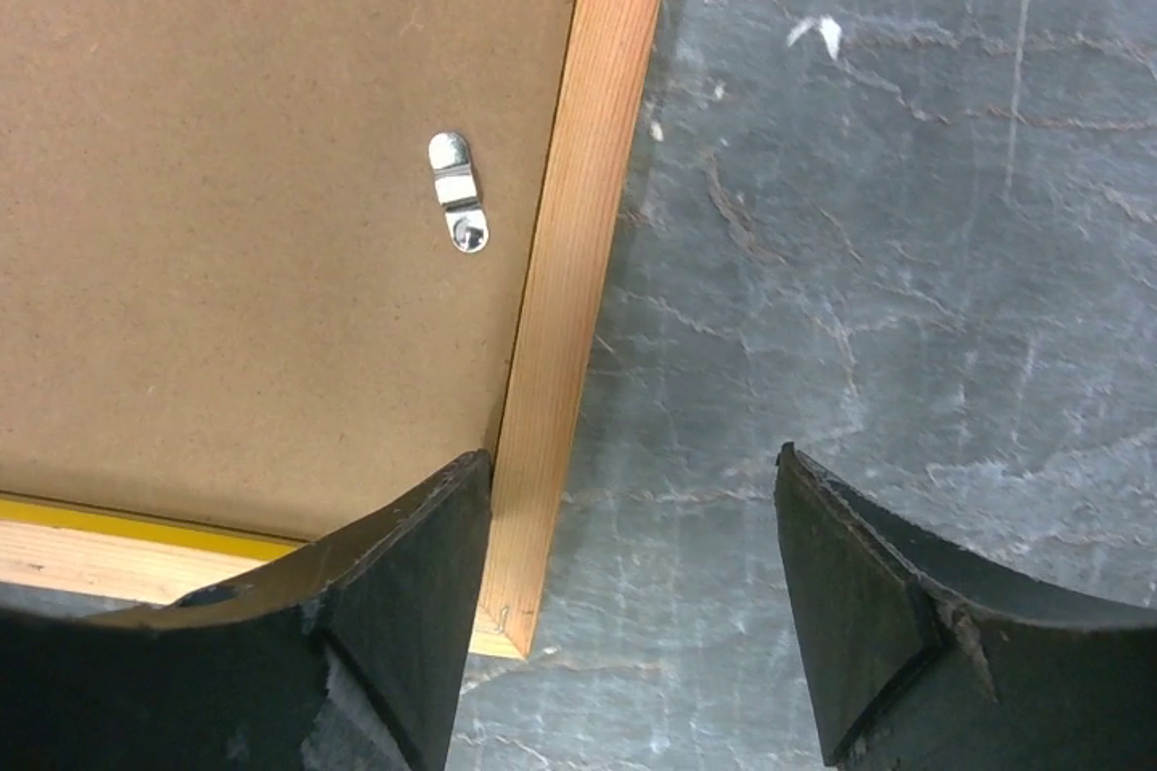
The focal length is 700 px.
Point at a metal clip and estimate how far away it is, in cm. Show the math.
Position in the image: (457, 191)
Edge pixels: (443, 134), (472, 251)
Span in the image = sqrt((472 - 443)^2 + (251 - 134)^2) = 121 px
Real span: about 2.5 cm
Depth = focal length * real span / span in the image = 700 * 2.5 / 121 = 14.5 cm
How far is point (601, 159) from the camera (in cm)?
14.8
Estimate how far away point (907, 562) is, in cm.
8.5
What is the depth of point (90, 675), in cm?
4.5
